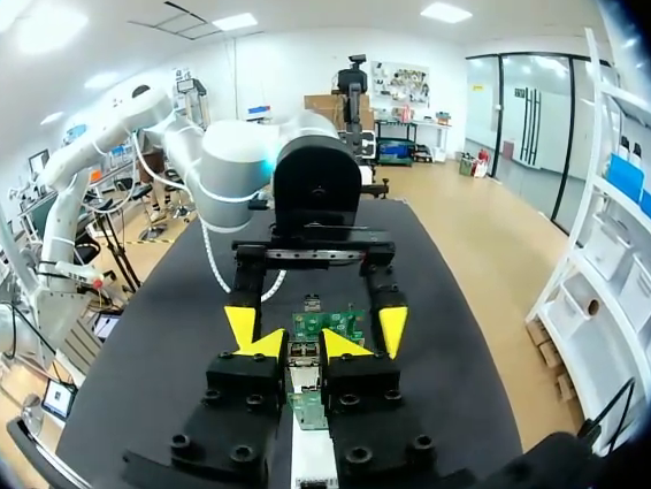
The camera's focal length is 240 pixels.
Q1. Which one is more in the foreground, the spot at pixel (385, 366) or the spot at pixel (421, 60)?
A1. The spot at pixel (385, 366).

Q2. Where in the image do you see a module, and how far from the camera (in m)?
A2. (304, 356), 0.13 meters

